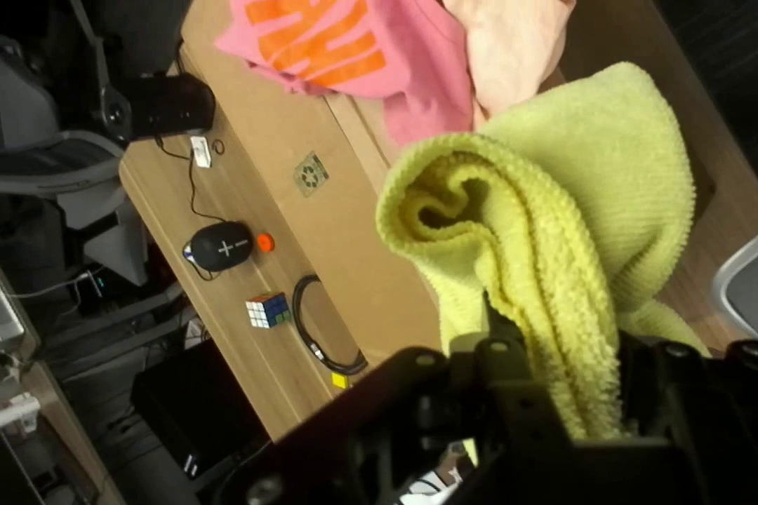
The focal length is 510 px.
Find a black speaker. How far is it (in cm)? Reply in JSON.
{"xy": [221, 246], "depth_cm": 103.3}
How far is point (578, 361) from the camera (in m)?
0.136
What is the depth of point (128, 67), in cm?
248.1
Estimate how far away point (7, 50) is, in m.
2.044
